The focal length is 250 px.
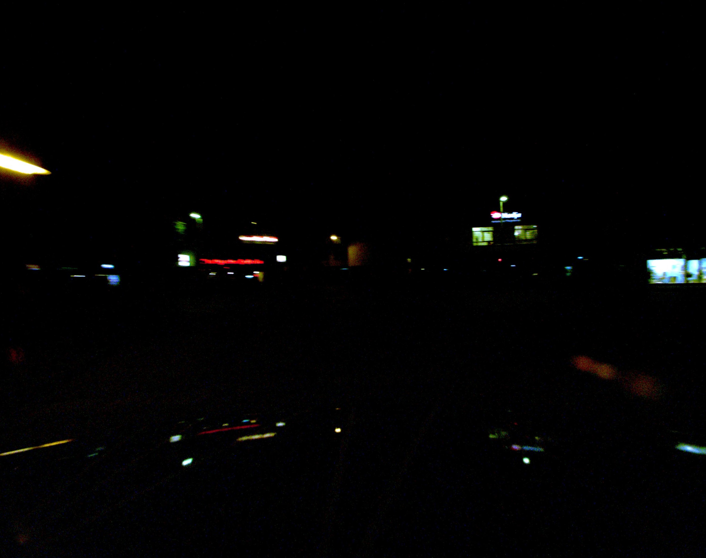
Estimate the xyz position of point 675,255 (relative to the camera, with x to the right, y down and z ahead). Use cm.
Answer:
(3469, -279, 2676)

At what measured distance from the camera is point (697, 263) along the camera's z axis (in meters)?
22.8

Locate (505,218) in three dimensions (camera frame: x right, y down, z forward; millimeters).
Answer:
(15107, -6339, 24695)

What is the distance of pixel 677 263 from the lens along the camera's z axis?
23213 millimetres

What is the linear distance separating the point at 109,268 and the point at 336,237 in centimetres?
2990

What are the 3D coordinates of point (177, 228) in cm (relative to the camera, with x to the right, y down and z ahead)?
(-1715, -512, 2403)

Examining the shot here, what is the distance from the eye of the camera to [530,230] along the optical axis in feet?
80.5

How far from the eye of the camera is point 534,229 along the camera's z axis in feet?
80.5

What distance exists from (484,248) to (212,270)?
3123 cm

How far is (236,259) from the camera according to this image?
31.9m

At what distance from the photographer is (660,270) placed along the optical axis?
2376 centimetres

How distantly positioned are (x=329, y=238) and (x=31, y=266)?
41.9 metres

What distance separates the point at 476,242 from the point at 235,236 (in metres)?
28.6

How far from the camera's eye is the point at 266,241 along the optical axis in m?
33.9

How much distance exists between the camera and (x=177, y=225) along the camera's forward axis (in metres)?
23.6

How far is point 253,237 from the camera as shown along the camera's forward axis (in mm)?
32730
